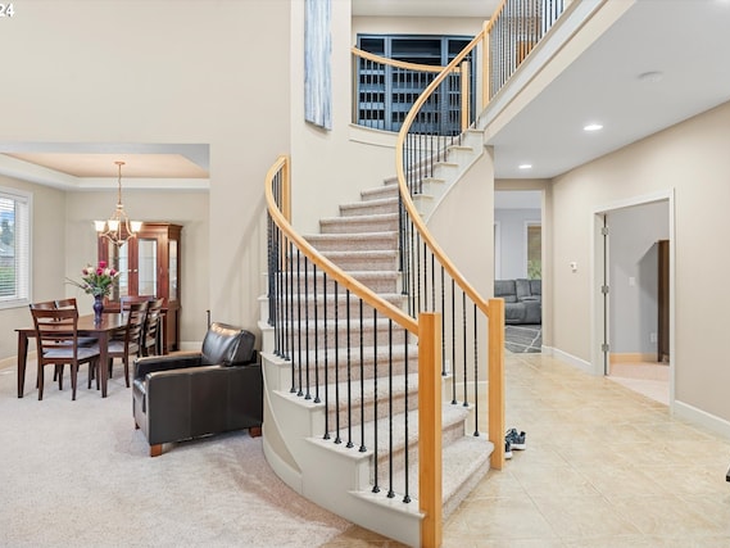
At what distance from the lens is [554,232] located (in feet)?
21.7

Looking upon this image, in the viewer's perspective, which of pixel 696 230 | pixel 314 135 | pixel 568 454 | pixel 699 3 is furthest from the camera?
pixel 314 135

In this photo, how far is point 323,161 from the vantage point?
16.0ft

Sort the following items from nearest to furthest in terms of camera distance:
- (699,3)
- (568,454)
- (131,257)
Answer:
(699,3) < (568,454) < (131,257)

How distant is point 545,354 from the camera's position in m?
6.74

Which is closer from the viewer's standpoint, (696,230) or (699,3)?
(699,3)

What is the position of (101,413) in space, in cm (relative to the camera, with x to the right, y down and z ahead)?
(-230, 122, 418)

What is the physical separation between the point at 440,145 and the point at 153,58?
3.28 meters

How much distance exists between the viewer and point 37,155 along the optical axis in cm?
555

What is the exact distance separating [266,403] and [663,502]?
233 cm

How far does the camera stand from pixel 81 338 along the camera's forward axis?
16.8 feet

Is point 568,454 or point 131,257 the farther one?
point 131,257

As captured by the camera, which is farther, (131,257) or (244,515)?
(131,257)

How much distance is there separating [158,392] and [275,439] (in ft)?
3.00

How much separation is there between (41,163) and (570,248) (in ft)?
22.5

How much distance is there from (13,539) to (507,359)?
18.1 ft

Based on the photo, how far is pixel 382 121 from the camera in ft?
23.4

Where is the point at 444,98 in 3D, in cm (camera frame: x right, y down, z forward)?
(104, -231, 625)

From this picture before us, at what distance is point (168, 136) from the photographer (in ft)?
13.6

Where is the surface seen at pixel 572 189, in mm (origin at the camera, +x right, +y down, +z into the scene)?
(2669, -1088, 6111)

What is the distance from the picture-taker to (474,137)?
4879 mm

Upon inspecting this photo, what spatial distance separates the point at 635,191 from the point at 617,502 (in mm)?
3312

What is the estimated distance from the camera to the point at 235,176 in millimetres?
4149
